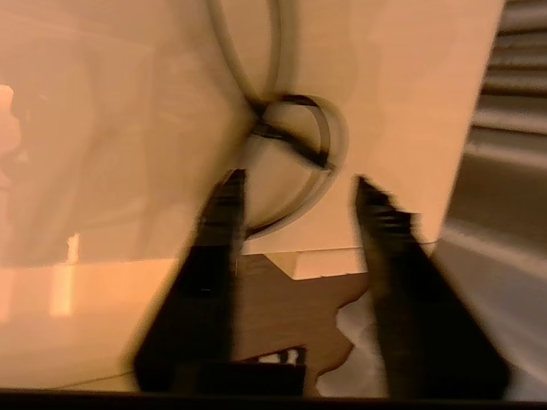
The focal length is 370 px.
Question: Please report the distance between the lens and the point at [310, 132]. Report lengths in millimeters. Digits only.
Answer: 178

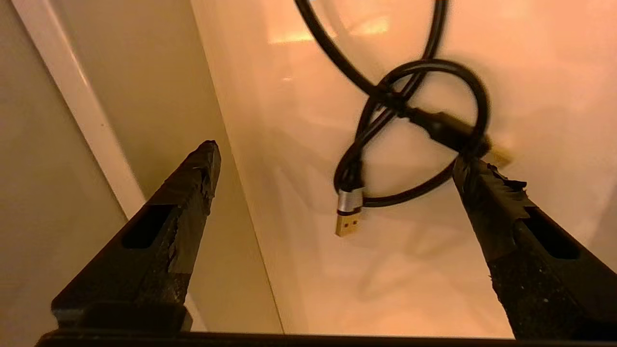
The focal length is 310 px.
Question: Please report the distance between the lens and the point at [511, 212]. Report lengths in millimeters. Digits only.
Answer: 92

